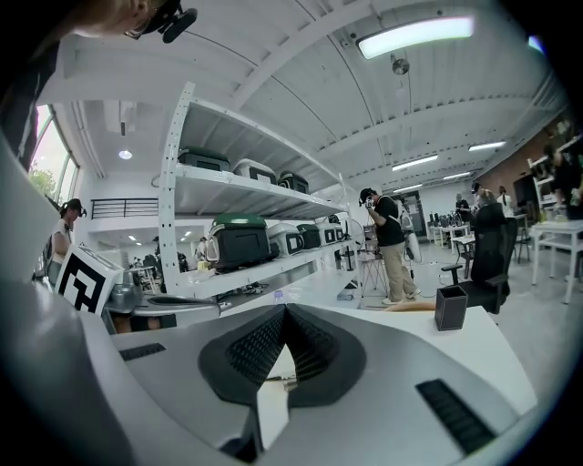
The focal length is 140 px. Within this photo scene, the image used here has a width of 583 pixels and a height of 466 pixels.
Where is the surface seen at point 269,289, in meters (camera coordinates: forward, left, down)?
(2.591, 0.411, 1.089)

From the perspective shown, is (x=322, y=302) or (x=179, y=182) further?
(x=322, y=302)

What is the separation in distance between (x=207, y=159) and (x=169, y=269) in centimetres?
52.9

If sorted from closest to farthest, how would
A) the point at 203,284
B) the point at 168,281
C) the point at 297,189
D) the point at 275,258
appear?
the point at 168,281 < the point at 203,284 < the point at 275,258 < the point at 297,189

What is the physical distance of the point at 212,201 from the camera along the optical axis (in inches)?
28.58

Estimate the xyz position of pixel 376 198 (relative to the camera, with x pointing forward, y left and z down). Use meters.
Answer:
(1.563, -1.111, -0.463)

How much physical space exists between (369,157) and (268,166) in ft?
9.357

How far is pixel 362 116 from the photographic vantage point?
1576mm

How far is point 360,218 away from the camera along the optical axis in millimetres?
4409

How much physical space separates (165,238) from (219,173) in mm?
310

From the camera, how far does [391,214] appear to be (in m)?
1.441

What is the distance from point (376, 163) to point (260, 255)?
389.5cm

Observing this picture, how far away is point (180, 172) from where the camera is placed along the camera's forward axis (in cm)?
37.1

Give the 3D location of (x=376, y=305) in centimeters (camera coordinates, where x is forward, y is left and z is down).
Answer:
(162.1, -121.8, 99.2)

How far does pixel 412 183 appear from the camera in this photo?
12.532 feet

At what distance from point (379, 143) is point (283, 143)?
2.582 metres

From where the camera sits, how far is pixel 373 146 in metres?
2.317

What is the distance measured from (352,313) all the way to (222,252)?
62.4 centimetres

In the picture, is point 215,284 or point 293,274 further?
point 293,274

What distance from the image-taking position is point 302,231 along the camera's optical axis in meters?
1.134

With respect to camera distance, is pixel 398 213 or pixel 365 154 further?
pixel 365 154

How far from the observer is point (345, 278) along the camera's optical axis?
1464 mm

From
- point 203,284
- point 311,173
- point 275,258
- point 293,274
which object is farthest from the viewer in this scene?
point 293,274
